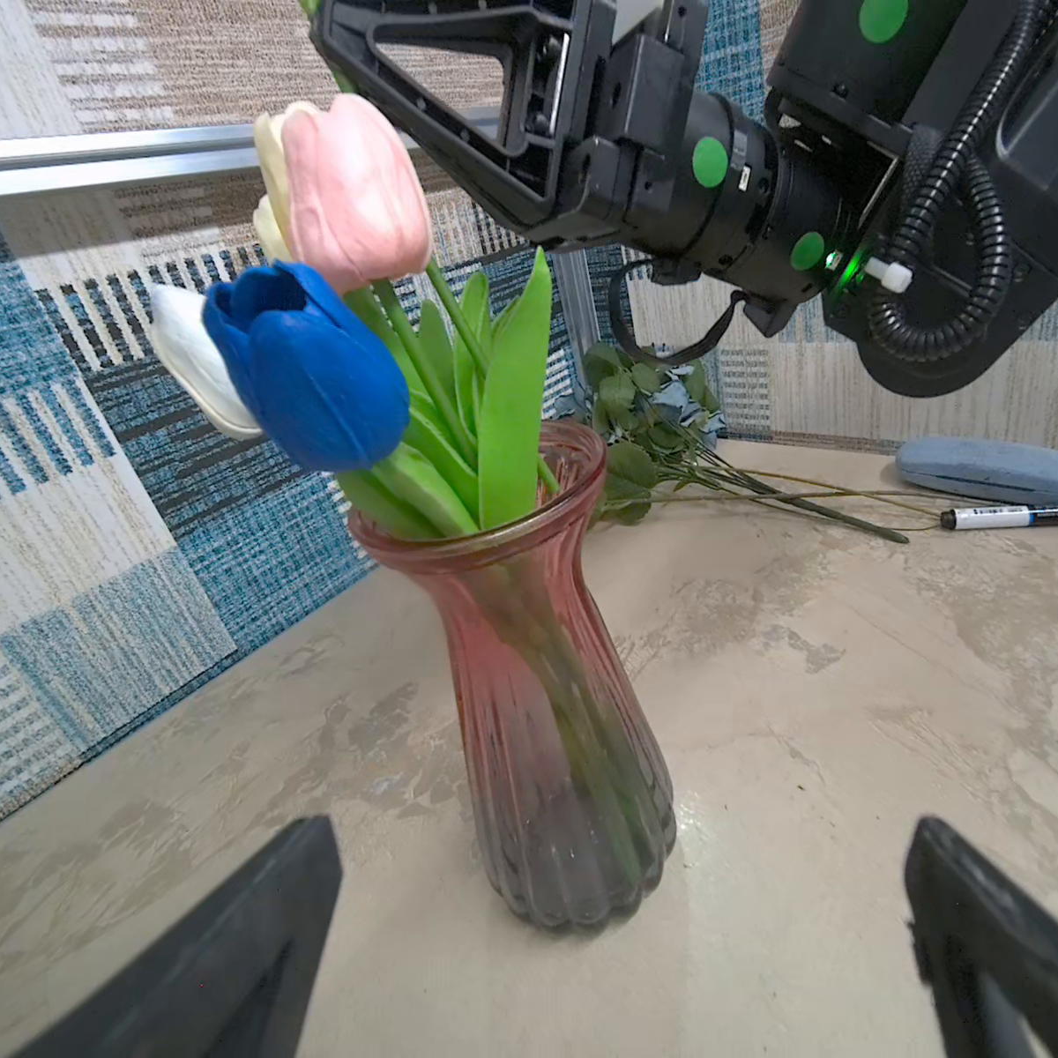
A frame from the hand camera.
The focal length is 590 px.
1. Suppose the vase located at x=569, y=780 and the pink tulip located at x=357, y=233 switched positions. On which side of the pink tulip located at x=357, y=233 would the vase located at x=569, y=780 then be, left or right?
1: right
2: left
2: left
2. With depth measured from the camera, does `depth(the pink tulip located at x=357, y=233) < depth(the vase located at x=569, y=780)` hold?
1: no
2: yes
2: yes
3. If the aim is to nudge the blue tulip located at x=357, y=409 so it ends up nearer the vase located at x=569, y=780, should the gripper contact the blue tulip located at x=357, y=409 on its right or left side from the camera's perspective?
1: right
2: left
2: left
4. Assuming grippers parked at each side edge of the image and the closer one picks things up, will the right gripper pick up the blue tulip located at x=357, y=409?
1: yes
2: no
2: no
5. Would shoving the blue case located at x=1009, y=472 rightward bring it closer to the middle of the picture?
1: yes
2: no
2: no
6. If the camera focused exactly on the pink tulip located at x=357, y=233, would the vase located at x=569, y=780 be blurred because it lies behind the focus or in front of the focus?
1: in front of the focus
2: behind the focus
2: behind the focus
